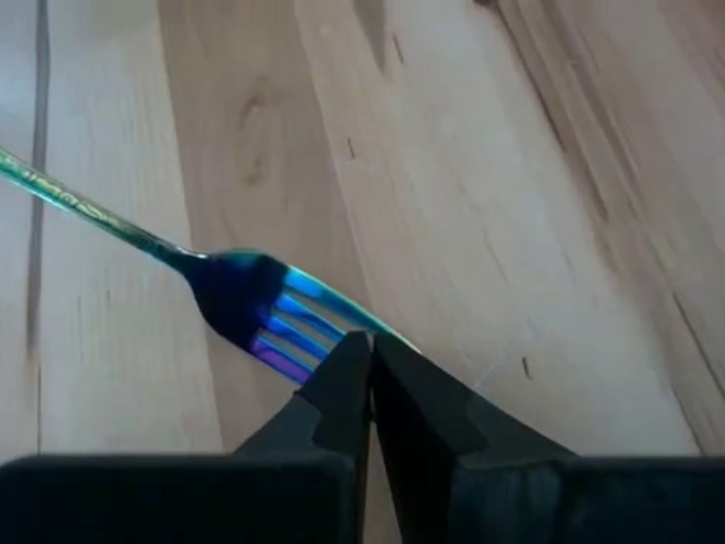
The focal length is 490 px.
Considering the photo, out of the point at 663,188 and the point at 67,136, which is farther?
the point at 67,136

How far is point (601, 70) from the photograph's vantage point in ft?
0.395

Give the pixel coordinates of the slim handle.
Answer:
[73, 197]

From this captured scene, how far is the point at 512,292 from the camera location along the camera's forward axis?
0.368 ft

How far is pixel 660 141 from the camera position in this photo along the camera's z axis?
0.114 metres

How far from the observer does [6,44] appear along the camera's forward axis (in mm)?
169

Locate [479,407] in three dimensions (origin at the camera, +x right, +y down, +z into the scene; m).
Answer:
(0.017, 0.020, 0.072)

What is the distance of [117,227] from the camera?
0.456ft

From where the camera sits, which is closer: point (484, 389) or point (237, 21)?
point (484, 389)

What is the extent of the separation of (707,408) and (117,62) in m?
0.184

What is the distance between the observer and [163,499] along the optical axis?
33 mm

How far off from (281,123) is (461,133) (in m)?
0.049

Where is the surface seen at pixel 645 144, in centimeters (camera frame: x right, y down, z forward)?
(6.3, -2.9, 11.4)

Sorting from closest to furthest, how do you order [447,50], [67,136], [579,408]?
1. [579,408]
2. [447,50]
3. [67,136]

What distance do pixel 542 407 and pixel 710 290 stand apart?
0.041 metres

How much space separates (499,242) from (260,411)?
69mm

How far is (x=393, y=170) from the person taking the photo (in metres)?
0.125

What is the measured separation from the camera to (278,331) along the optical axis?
0.120 meters
